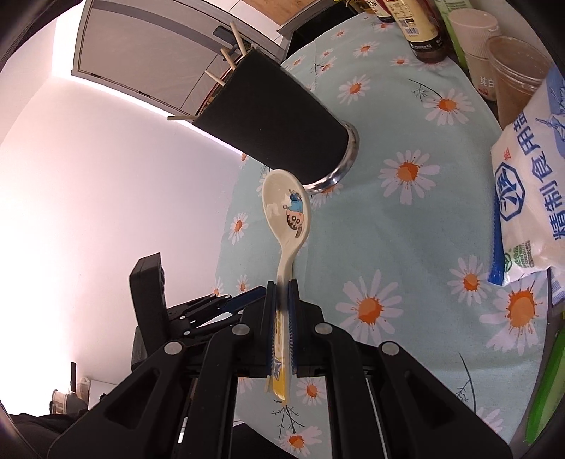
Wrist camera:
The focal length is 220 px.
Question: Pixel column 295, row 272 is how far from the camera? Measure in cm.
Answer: 24.9

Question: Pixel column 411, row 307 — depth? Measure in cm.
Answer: 14.2

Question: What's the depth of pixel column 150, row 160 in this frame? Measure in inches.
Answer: 49.0

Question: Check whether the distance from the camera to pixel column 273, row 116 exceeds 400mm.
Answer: No.

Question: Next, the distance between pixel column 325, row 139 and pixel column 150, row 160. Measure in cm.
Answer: 145.8

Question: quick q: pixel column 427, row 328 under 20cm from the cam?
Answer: Yes.

